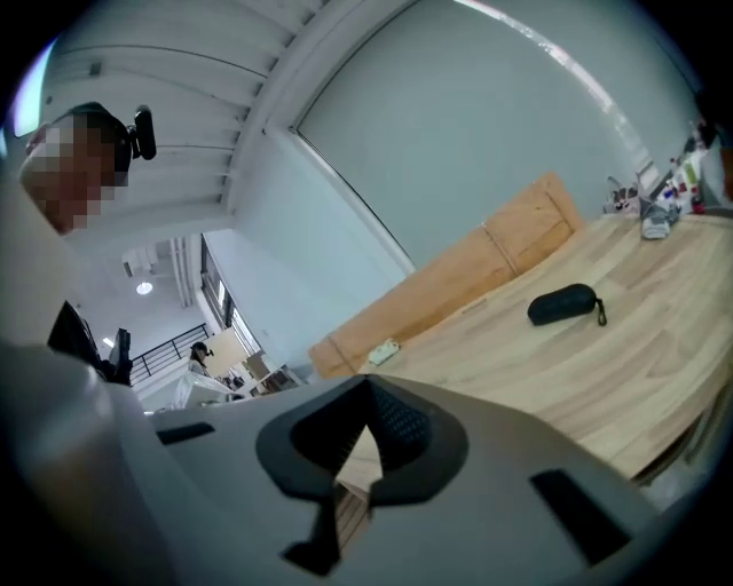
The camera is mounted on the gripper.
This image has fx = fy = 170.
Q: does the point at x=457, y=346 sit closer to the lens than the point at x=324, y=224 does
A) Yes
B) No
A: A) Yes
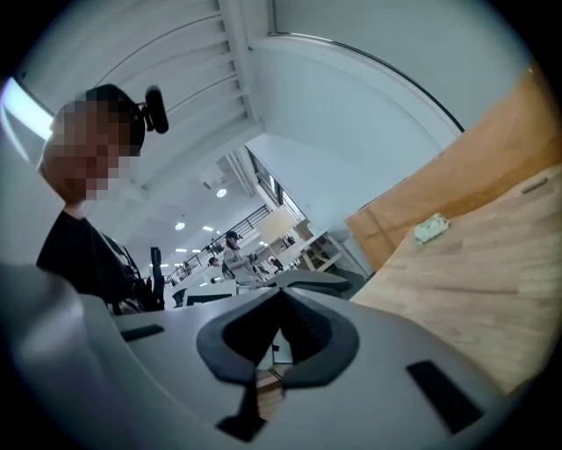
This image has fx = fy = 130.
Q: does the point at x=173, y=153 sit closer to the lens than the point at x=171, y=257 does
A) No
B) Yes
A: B) Yes
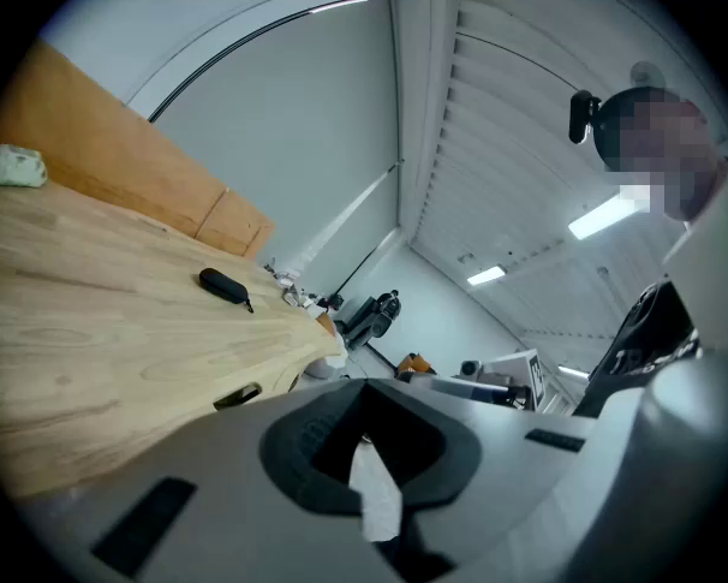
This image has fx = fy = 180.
Q: does the point at x=427, y=320 sit closer to the lens than the point at x=245, y=208 does
A) No
B) Yes
A: A) No
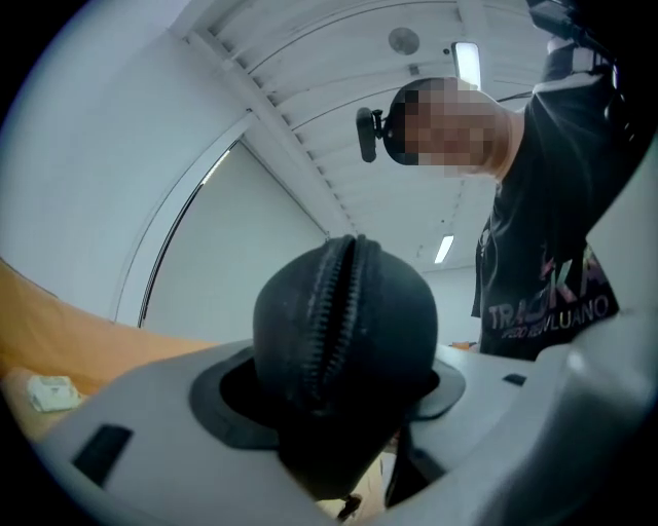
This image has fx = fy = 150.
Q: does the point at x=338, y=347 sit closer to the lens than the point at x=326, y=141 does
A) Yes
B) No
A: A) Yes
